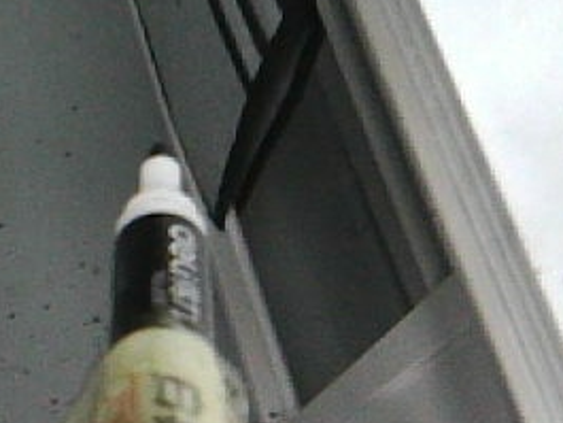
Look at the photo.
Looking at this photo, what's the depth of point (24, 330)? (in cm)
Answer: ~106.1 centimeters.
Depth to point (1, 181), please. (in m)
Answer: ~1.120 meters.
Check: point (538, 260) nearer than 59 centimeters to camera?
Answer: Yes.
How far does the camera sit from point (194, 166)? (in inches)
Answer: ~27.4 inches.
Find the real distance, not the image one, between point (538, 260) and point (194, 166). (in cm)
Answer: ~42.9 centimeters.
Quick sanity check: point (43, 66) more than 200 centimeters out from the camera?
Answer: No.
